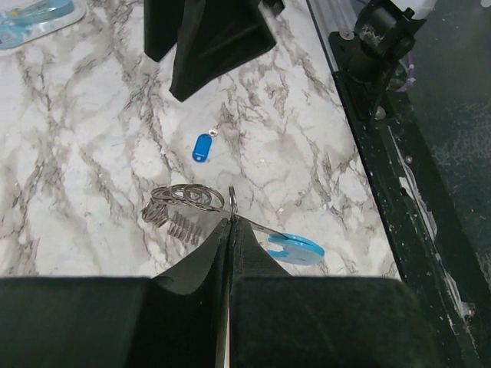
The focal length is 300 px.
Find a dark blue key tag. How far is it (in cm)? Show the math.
Position in the image: (203, 142)
Edges: (197, 162), (207, 133)
Apparent size = √((207 - 197)² + (162 - 133)²) = 31 px
True size ≈ 4.8 cm
Distance from the camera = focal length × true size / apparent size = 300 × 4.8 / 31 = 46.5 cm
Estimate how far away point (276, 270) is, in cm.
8.4
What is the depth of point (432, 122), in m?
0.54
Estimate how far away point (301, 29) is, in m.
0.58
